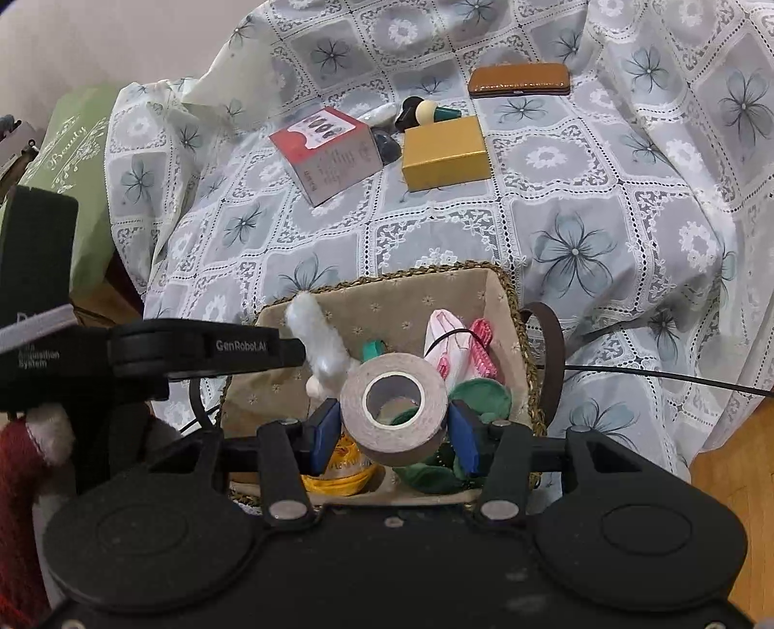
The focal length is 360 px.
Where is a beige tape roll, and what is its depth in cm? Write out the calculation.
Position in the image: (391, 376)
Edge pixels: (342, 416), (447, 402)
Size in the image = sqrt((447 - 342)^2 + (416 - 402)^2) = 106 px
Actual size: about 4.3 cm
Distance = focal length * actual size / size in the image = 360 * 4.3 / 106 = 14.6 cm
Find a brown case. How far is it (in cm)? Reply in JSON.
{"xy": [514, 79], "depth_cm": 41.7}
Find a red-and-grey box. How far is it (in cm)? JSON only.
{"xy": [329, 151], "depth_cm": 36.0}
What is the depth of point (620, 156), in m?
0.277
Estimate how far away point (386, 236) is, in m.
0.323
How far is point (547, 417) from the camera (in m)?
0.197
